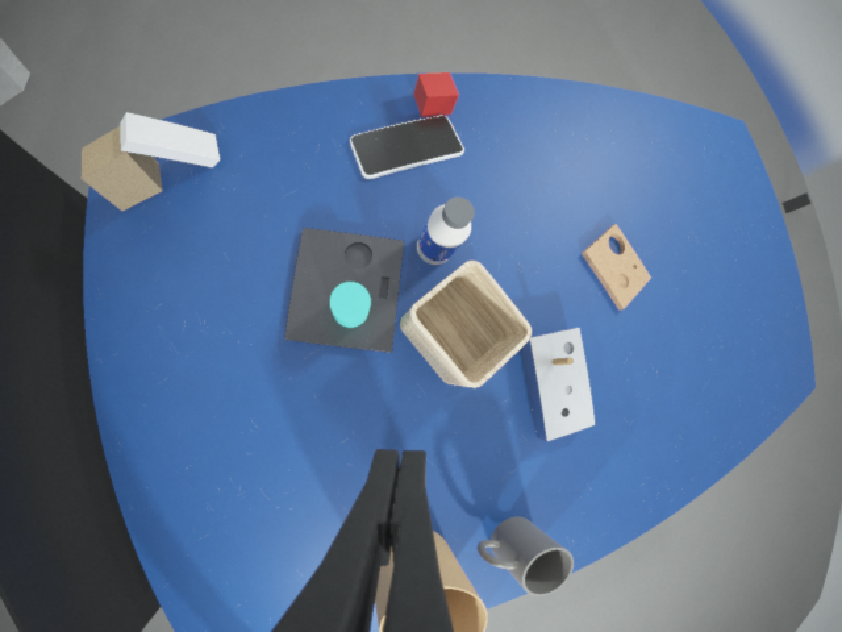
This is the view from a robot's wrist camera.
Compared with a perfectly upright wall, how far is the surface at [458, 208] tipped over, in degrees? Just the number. 90
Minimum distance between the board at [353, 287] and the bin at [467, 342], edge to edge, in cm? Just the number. 0.7
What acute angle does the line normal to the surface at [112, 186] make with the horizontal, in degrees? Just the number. 0
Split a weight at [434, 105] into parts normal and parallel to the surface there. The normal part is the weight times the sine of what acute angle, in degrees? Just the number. 0
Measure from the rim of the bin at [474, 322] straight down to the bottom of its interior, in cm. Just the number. 8.4
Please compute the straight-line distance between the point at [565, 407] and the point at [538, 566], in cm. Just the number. 21.1
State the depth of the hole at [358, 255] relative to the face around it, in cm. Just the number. 0.8
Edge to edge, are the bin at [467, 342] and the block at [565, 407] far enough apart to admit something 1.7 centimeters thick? Yes
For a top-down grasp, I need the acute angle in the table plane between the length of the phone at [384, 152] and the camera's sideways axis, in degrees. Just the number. 22
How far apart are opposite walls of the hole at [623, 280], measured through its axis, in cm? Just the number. 2.3
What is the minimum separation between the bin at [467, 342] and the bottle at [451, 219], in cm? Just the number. 2.3
